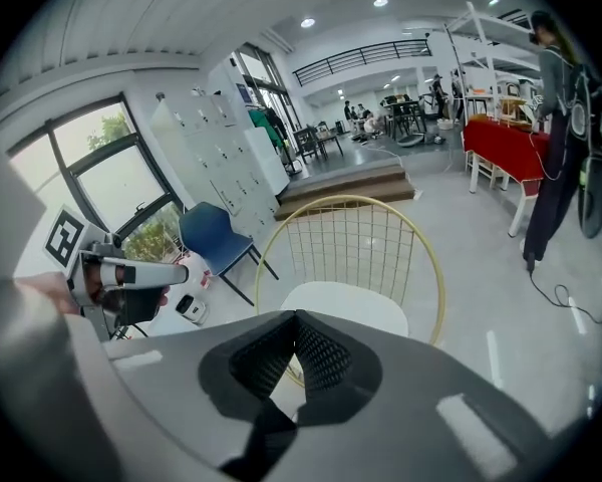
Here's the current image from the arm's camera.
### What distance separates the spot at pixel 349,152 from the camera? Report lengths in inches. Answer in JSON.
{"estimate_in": 108.0}

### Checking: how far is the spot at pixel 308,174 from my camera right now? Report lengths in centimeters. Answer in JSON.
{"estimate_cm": 247.8}

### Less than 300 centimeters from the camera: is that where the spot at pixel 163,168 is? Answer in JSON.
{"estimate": true}

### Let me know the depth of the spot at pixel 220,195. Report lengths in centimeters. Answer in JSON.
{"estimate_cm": 133.9}

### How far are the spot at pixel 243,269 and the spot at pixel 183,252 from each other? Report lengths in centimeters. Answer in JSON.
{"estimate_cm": 67.0}

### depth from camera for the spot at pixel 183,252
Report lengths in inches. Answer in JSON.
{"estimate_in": 52.7}

